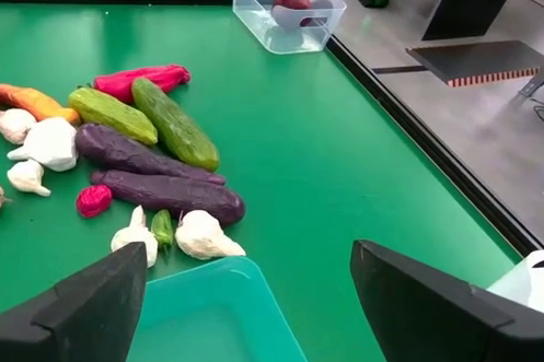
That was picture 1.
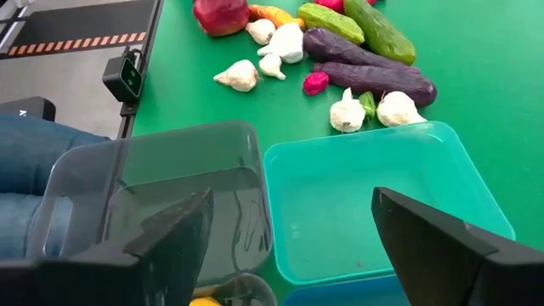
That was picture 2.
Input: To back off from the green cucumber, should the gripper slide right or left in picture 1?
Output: Right.
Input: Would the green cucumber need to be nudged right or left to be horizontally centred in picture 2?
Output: Left.
